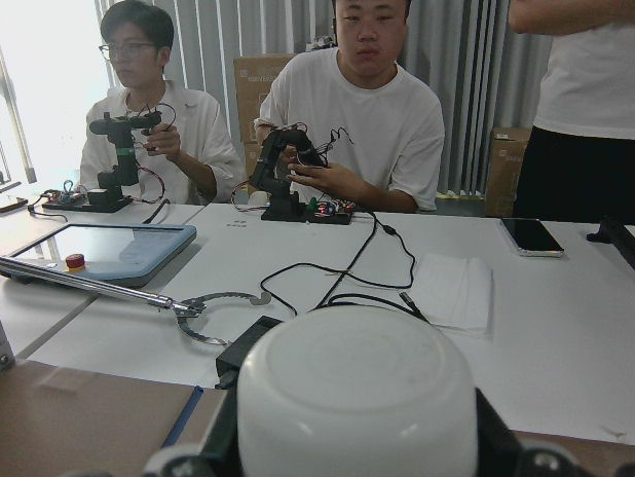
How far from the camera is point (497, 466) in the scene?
0.386ft

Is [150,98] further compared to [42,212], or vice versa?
[150,98]

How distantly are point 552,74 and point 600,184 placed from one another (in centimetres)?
28.1

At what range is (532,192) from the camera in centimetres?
121.3

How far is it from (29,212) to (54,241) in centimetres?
29.6

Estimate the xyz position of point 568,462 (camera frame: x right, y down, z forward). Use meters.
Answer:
(0.057, 0.051, 0.108)

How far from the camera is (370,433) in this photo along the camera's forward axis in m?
0.097

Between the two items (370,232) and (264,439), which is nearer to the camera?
(264,439)

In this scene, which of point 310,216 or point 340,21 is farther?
point 340,21

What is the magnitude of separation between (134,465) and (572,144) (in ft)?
3.616

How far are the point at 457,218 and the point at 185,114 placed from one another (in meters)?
0.900

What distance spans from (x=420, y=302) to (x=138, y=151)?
95.0cm

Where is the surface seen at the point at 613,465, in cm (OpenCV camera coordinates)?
(23.6, 18.1, 37.9)

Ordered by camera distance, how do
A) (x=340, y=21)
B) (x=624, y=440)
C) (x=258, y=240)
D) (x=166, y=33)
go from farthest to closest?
(x=166, y=33) → (x=340, y=21) → (x=258, y=240) → (x=624, y=440)

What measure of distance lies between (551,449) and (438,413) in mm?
31

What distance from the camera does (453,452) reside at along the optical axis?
4.10 inches

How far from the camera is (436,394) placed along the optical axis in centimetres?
10.7

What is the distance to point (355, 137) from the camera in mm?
1334

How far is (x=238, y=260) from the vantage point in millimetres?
882

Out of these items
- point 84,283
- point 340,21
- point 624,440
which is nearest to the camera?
point 624,440

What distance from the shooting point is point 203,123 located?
1.494 m

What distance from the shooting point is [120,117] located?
1.118 metres

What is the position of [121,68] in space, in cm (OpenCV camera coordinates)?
(-57.2, -49.7, 139.3)
